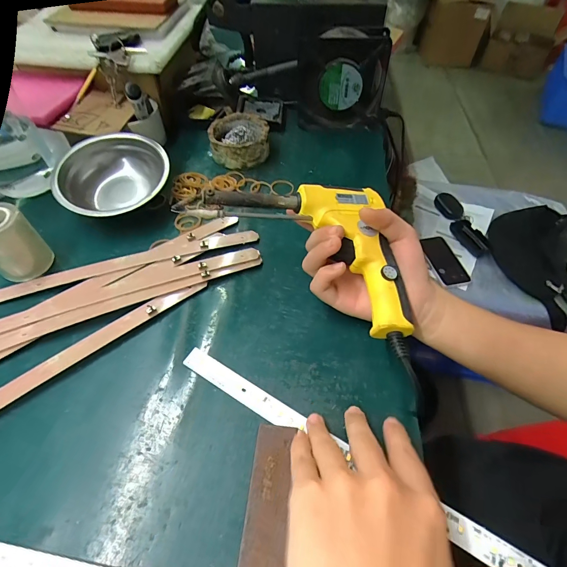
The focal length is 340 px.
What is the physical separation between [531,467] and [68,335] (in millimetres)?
492

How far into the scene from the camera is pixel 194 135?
1.710 feet

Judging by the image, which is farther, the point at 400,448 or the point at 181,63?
the point at 181,63

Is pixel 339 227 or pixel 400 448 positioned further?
pixel 339 227

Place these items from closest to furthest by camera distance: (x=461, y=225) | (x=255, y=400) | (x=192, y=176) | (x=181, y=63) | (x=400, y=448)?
1. (x=400, y=448)
2. (x=255, y=400)
3. (x=192, y=176)
4. (x=181, y=63)
5. (x=461, y=225)

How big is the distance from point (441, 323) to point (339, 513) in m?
0.196

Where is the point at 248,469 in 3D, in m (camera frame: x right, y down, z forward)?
(-0.026, 0.137, 0.247)

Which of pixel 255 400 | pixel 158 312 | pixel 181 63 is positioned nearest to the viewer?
pixel 255 400

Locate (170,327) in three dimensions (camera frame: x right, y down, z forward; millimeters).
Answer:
(-107, 42, 318)

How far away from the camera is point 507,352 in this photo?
29.4 centimetres

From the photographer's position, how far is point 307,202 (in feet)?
0.995

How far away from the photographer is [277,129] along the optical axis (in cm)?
53.3

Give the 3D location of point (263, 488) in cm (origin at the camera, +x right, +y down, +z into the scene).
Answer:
(-1.3, 13.6, 22.4)

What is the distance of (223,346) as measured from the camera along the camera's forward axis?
0.304 meters

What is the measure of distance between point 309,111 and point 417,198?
545mm

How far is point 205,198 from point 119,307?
0.137 m

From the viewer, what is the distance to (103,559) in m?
0.215

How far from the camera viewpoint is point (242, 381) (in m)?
0.283

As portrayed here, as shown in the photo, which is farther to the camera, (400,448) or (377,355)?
(377,355)

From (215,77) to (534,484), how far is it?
628 millimetres

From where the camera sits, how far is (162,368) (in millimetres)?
290

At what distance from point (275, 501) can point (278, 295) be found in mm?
176

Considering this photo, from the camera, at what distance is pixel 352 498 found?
158 millimetres
